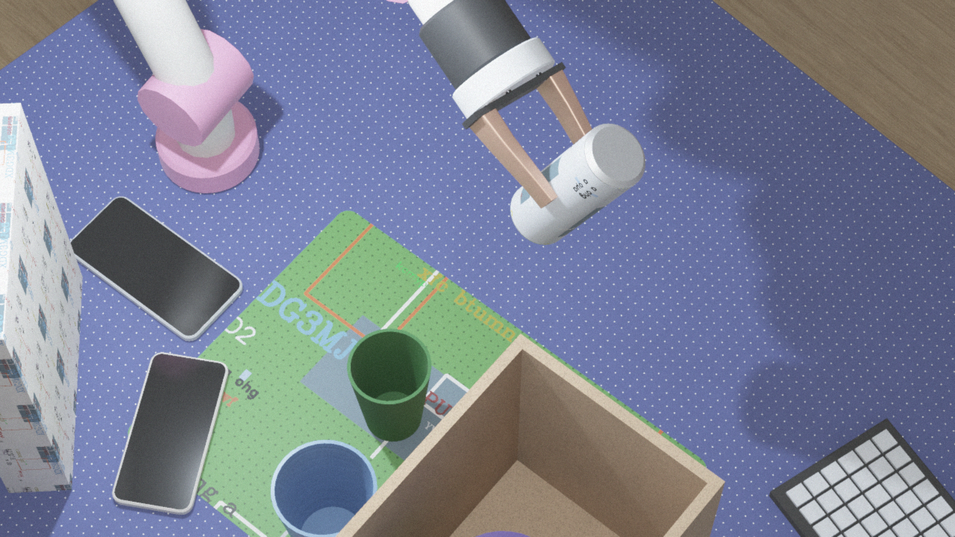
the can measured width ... 5 cm
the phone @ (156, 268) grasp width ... 8 cm
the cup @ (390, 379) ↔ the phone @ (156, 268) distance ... 25 cm
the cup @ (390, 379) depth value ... 176 cm
